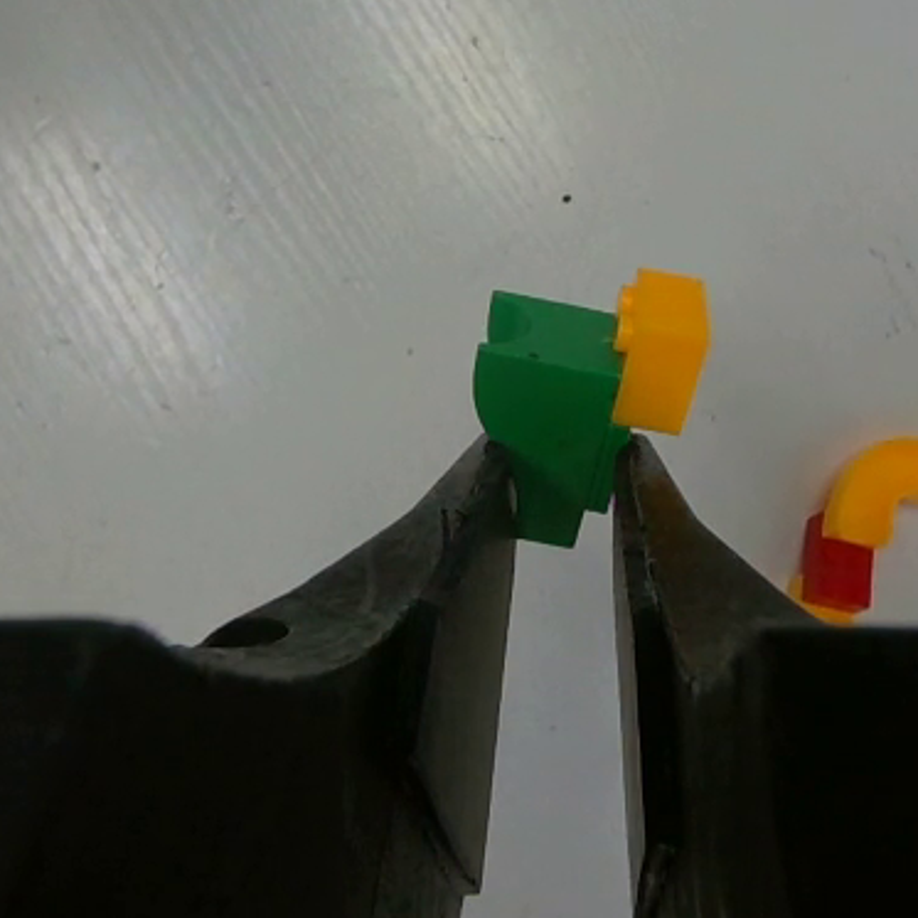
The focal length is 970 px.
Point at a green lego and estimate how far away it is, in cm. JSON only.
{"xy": [542, 404], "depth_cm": 13.5}
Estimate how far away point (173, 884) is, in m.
0.029
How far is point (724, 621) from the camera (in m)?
0.079
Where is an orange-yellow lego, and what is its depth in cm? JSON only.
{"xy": [665, 350], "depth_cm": 13.1}
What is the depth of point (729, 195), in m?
0.268
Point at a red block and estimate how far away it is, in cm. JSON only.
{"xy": [838, 567], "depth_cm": 25.9}
